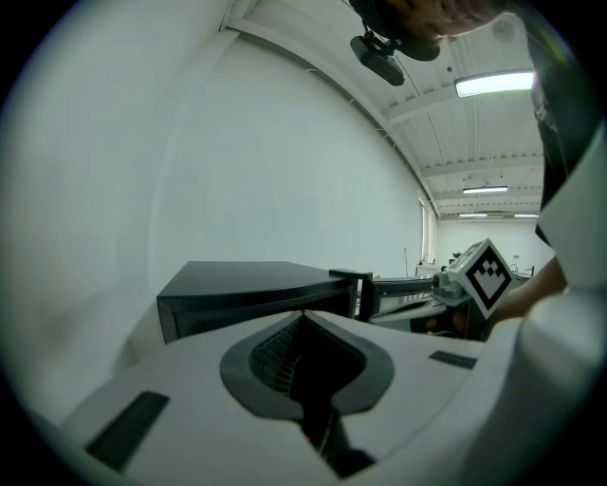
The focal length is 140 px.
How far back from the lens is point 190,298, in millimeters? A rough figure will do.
140mm

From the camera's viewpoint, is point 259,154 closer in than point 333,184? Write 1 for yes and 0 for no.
1

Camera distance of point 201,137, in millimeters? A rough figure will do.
496mm

